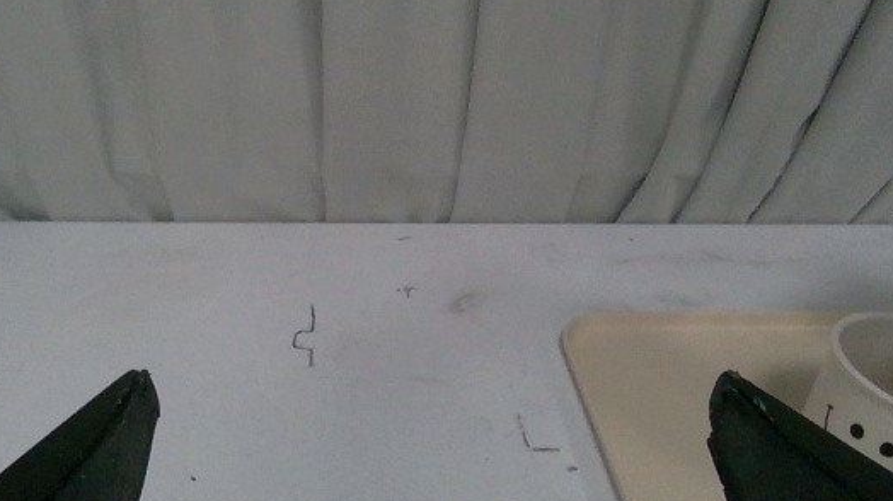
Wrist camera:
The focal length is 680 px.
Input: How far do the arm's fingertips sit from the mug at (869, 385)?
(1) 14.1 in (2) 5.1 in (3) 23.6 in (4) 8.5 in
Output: 1
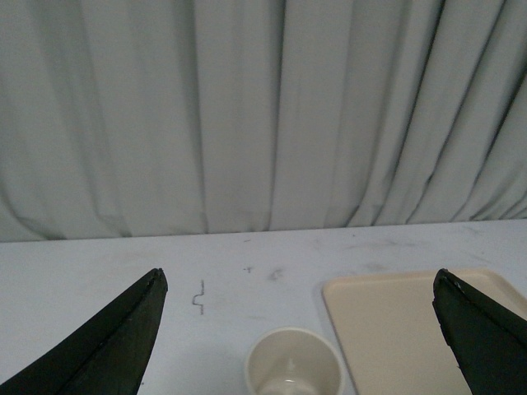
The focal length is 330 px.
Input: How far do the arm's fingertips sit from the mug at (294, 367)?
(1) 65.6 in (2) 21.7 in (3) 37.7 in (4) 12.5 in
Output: 4
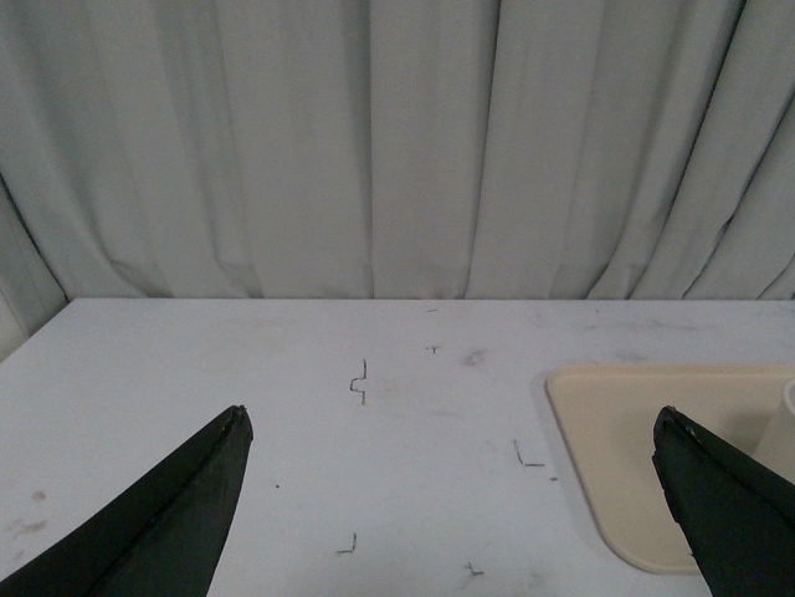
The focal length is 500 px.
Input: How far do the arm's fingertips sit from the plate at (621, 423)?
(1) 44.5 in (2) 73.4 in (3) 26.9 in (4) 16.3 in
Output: 4
